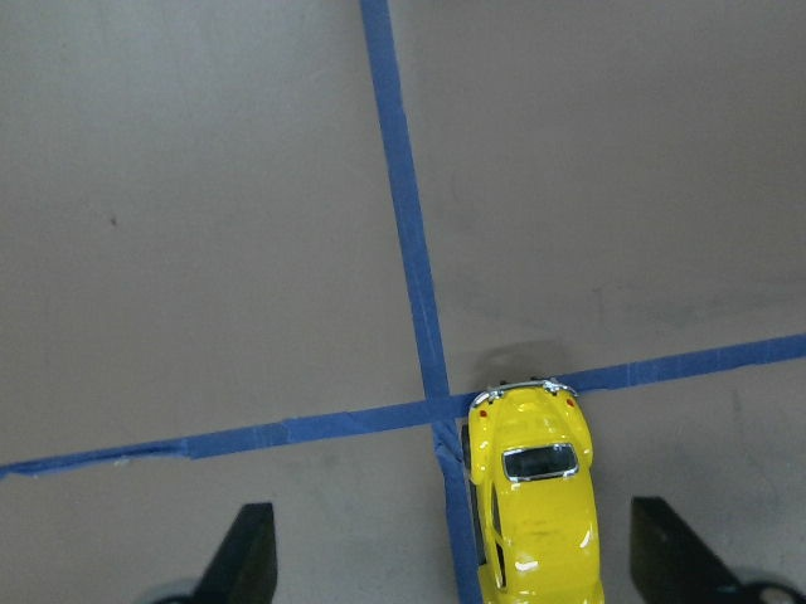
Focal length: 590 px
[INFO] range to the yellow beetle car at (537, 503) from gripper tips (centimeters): 6.2
